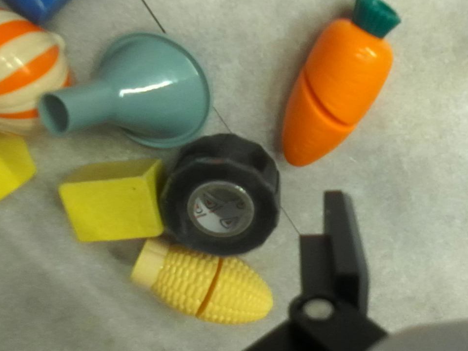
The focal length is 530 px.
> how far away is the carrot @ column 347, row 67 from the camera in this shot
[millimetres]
The carrot @ column 347, row 67 sits about 212 millimetres away.
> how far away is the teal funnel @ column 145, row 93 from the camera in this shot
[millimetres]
The teal funnel @ column 145, row 93 sits about 220 millimetres away.
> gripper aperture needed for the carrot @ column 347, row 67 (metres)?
Probably around 0.033 metres.
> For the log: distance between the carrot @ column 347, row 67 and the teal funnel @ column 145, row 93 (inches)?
Close to 3.3 inches.
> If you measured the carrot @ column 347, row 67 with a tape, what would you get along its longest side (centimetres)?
My estimate is 8.1 centimetres.
